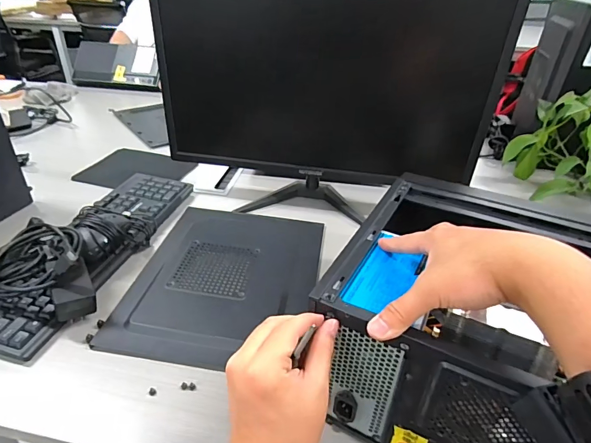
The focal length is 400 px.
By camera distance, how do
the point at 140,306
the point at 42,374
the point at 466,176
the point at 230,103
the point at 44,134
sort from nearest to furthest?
the point at 42,374
the point at 140,306
the point at 466,176
the point at 230,103
the point at 44,134

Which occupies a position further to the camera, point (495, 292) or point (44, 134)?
point (44, 134)

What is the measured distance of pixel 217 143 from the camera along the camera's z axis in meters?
0.80

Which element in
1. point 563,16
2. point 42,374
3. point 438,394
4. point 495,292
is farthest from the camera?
point 563,16

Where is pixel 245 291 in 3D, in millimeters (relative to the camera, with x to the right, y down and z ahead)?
(-72, 100, 563)

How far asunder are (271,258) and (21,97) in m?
1.17

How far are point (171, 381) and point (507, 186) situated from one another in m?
0.82

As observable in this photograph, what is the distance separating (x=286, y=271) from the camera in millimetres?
608

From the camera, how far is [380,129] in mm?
781

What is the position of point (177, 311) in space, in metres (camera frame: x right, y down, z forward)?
(-0.161, 0.122, 0.526)

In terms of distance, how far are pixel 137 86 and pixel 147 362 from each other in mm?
1272

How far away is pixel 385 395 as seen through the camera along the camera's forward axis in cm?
35.7

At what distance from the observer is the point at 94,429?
1.334ft

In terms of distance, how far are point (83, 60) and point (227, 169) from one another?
0.93 m

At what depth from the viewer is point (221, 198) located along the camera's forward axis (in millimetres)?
805

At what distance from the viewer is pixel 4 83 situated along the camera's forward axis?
1324mm

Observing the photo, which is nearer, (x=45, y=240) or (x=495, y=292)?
(x=495, y=292)

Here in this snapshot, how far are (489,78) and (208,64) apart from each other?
47.5cm

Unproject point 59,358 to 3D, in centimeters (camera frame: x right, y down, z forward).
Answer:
(-28.8, 16.7, 46.8)

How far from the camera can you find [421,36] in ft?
2.21

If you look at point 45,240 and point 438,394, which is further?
point 45,240

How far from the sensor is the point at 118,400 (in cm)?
43.1

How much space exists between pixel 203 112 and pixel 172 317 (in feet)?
1.38
